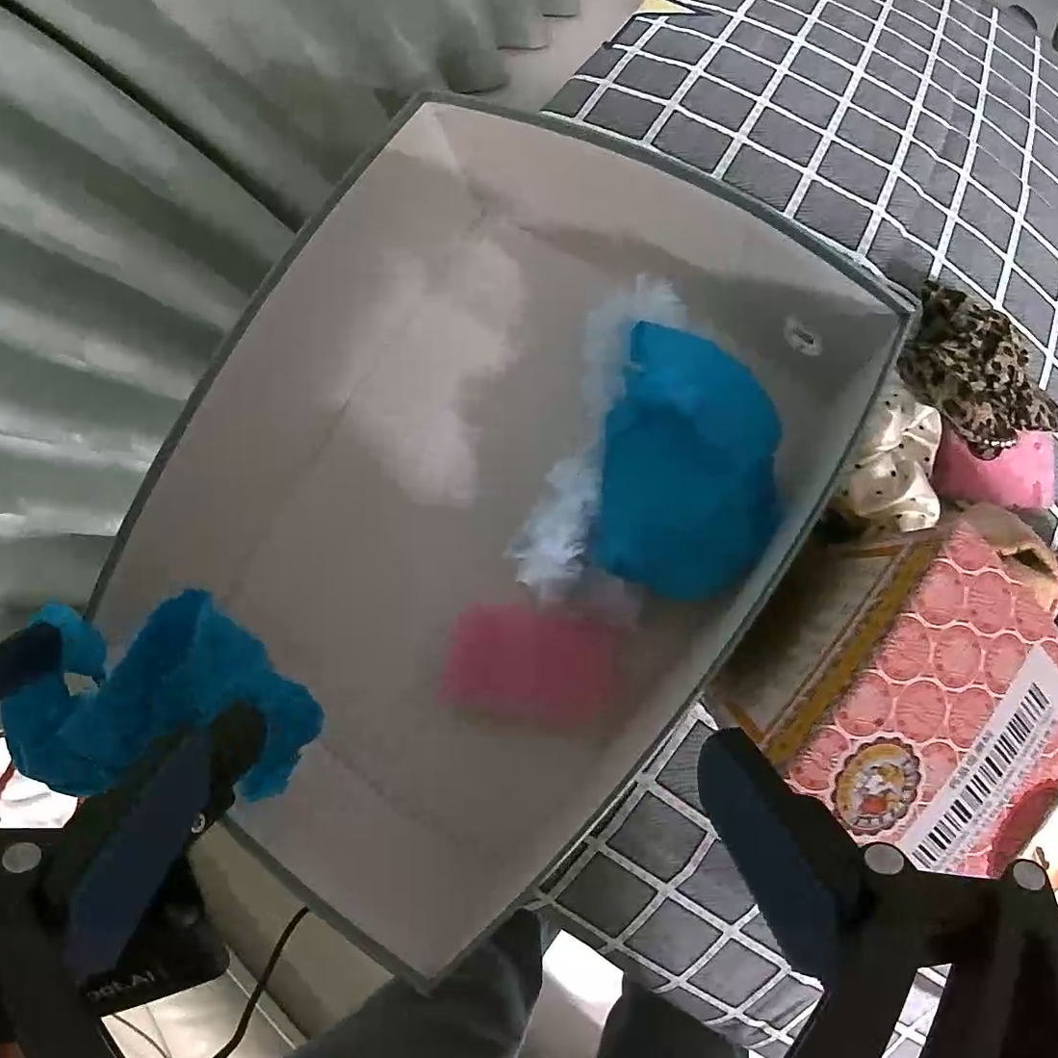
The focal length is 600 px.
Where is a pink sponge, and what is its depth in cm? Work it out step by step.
Pixel: (529, 665)
Edge pixels: (450, 652), (615, 678)
Apparent size = sqrt((615 - 450)**2 + (678 - 652)**2) = 167 px
Real size ~ 7.2 cm
Depth = focal length * real size / apparent size = 600 * 7.2 / 167 = 25.9 cm
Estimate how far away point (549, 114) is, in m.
0.266
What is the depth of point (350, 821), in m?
0.241
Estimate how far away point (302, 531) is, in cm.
29.5
